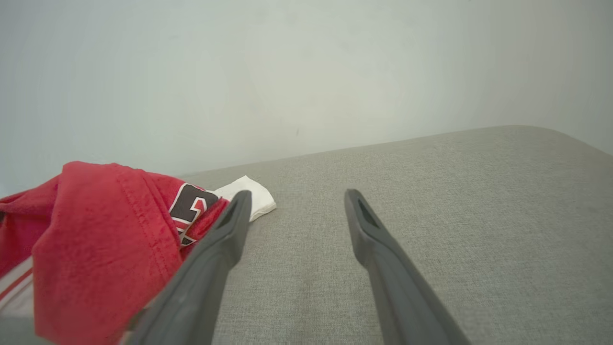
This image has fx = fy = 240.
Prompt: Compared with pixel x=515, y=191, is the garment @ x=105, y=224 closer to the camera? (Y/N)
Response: Y

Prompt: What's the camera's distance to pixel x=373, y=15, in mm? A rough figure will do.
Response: 437 millimeters

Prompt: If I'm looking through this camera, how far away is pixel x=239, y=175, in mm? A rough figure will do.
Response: 402 millimeters

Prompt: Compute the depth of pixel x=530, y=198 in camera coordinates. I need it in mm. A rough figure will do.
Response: 225 millimeters

